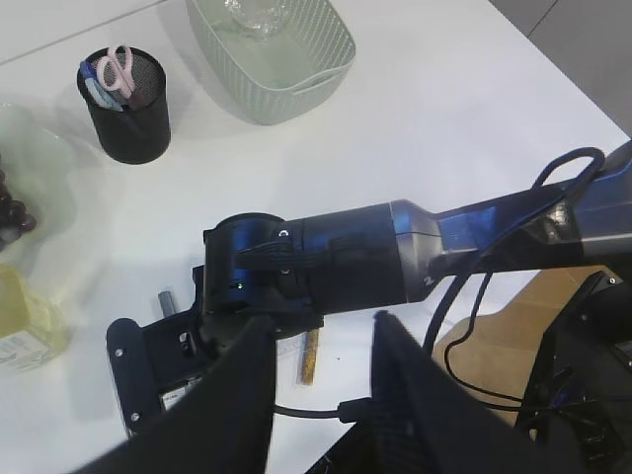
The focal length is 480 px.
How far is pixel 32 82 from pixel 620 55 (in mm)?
1294

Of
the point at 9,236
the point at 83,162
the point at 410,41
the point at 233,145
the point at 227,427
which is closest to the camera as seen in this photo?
the point at 227,427

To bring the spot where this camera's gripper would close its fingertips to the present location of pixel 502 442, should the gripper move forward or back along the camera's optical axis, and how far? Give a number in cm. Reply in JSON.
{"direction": "back", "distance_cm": 5.2}

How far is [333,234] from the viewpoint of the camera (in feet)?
0.925

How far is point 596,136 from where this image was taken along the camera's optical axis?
746 millimetres

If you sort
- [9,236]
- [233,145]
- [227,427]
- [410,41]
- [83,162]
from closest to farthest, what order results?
[227,427] < [9,236] < [83,162] < [233,145] < [410,41]

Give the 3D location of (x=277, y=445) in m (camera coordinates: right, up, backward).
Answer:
(-0.038, -0.222, -0.484)

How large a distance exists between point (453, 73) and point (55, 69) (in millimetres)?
545

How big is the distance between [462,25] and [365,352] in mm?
550

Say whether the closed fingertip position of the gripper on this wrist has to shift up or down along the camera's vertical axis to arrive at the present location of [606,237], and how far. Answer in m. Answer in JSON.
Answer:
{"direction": "up", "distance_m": 0.023}

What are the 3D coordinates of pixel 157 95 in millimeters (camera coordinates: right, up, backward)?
(-161, 127, -494)

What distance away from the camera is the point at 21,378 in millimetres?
460

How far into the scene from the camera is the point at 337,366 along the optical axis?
0.526 metres

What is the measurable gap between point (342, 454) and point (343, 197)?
0.292 meters

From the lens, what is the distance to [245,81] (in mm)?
555

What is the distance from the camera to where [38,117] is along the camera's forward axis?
1.865ft

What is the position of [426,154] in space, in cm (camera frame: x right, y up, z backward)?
(15.0, 9.1, -66.6)

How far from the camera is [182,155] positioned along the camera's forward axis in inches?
23.16

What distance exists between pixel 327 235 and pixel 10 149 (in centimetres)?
42.2

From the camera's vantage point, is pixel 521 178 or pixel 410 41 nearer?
pixel 521 178

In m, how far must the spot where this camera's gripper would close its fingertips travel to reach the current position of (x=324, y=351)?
0.424

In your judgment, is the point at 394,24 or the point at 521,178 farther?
the point at 394,24

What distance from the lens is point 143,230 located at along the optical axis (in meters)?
0.542

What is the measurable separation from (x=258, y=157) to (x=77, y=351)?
292 millimetres

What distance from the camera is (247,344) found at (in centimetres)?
10.0

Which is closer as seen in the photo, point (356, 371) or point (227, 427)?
point (227, 427)

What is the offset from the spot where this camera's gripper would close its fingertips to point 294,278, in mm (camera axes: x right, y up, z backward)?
(-15, -2, -161)
